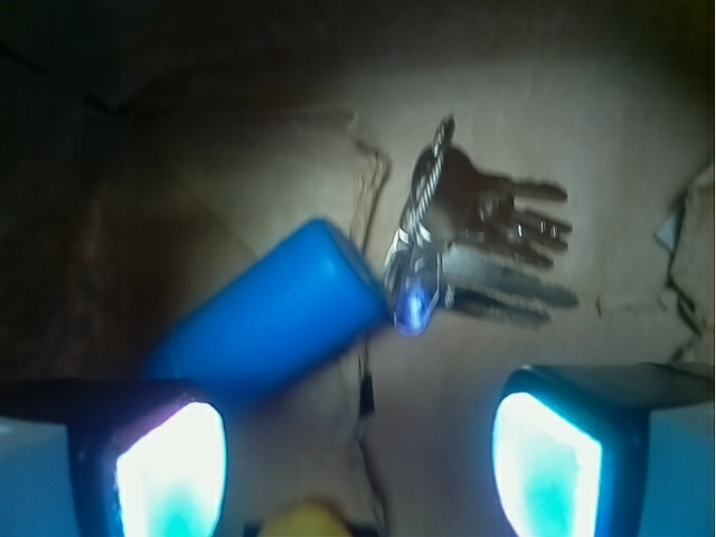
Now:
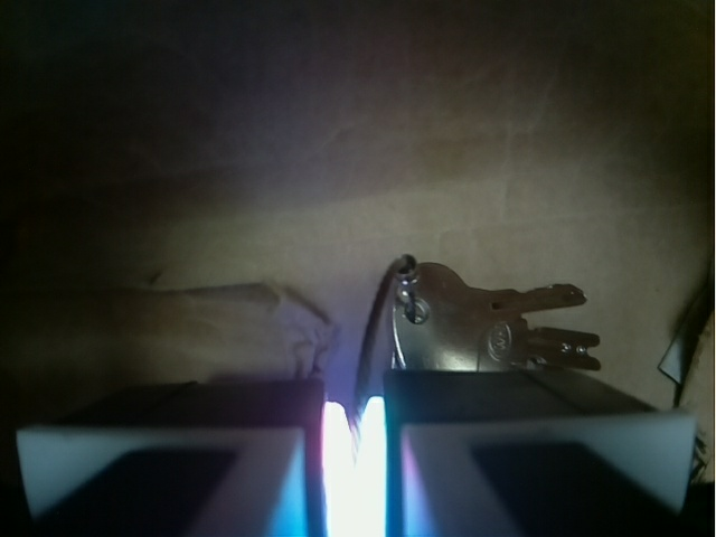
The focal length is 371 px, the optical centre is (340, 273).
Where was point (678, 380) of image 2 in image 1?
[671, 250]
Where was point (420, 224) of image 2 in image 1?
[461, 94]
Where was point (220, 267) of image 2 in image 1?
[318, 113]
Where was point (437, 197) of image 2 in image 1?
[477, 75]
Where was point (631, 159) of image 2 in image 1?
[641, 61]
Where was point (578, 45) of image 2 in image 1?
out of view
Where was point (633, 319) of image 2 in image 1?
[632, 188]
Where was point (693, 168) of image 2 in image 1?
[699, 77]
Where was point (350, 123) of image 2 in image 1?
[417, 16]
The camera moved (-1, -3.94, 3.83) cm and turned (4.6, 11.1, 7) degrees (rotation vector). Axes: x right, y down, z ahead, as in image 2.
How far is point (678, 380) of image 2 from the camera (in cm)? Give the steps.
In image 1: (671, 250)
Lens distortion: too large to triangulate
Estimated depth: about 9.2 cm
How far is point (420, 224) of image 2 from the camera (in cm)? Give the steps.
In image 1: (461, 94)
Lens distortion: small
Corrected for the turn = (461, 94) rotated by (-4.6, -11.1, -7) degrees = (364, 127)
Disparity in y = 127 - 224 = -97 px
Pixels from centre = 127 - 273 = -146 px
Depth = (focal length * move down - pixels from centre * move ahead) / disparity = (371 * (-3.94) - (-146) * 3.83) / (-97) = (-1461.74 - (-559.18)) / (-97) = -902.56 / (-97) = 9.3 cm
